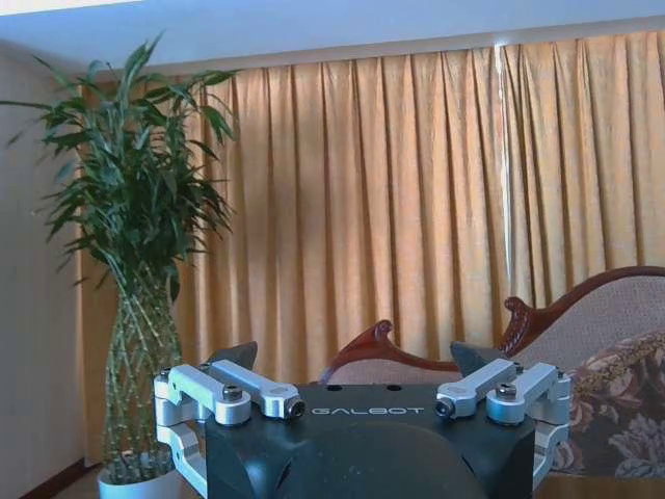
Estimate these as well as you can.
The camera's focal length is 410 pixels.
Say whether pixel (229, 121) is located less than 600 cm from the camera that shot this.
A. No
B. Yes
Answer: B.
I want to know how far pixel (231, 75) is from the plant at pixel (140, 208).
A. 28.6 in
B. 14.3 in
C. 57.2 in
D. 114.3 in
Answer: A.
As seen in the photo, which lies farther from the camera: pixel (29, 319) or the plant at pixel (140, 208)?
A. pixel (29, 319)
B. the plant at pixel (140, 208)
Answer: A.
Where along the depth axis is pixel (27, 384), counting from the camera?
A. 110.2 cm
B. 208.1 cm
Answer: B.
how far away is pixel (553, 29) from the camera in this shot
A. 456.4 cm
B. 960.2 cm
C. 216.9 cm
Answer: C.
